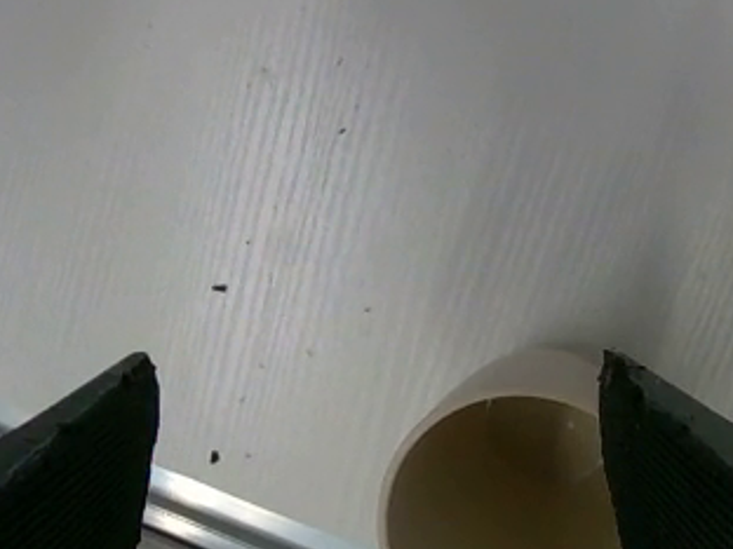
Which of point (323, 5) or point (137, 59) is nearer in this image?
point (323, 5)

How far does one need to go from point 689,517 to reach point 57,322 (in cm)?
32.4

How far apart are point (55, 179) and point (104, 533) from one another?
27.9cm

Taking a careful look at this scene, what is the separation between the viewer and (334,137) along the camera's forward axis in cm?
34.3

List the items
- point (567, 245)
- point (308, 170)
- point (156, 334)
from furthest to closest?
point (156, 334) > point (308, 170) > point (567, 245)

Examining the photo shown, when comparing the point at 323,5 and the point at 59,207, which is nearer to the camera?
the point at 323,5

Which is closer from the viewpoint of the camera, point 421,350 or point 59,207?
point 421,350

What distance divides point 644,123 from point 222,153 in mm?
158

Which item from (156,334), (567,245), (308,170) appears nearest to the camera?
(567,245)

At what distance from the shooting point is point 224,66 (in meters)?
0.350

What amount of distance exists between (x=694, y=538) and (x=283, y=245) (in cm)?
26.3

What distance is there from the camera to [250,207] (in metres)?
0.355

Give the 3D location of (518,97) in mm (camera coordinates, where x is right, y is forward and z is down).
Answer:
(54, 323, -63)

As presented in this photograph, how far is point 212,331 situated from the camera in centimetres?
36.6

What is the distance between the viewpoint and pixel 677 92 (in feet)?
1.014

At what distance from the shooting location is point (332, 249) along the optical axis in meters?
0.349

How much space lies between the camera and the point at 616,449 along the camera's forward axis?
13.8cm

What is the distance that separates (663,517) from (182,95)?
0.284m

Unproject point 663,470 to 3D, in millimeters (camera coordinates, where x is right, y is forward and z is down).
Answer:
(37, 113, 24)

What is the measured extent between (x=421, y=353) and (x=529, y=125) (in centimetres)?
9.3

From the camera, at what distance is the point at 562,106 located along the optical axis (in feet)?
1.049

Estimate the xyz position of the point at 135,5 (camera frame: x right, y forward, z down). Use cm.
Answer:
(-9.0, 35.7, -10.5)

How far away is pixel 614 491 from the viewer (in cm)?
13.9
